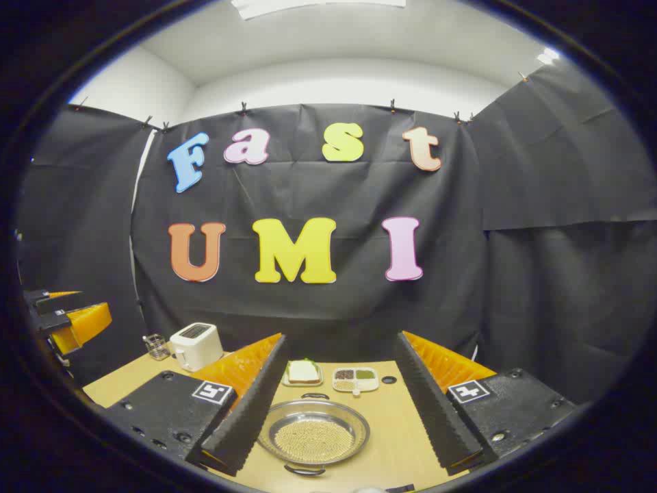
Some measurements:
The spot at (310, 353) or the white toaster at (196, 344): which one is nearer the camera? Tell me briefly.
The white toaster at (196, 344) sits closer.
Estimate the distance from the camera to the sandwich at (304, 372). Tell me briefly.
It's roughly 65.2 cm from the lens.
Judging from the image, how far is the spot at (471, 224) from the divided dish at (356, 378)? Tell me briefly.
My estimate is 93.0 cm.
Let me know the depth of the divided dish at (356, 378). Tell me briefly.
Close to 63.9 cm.
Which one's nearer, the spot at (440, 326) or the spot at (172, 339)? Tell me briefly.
The spot at (172, 339) is the nearer one.
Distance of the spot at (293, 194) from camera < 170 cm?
Yes
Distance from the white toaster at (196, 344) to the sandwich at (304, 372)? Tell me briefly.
That's roughly 39.7 cm.
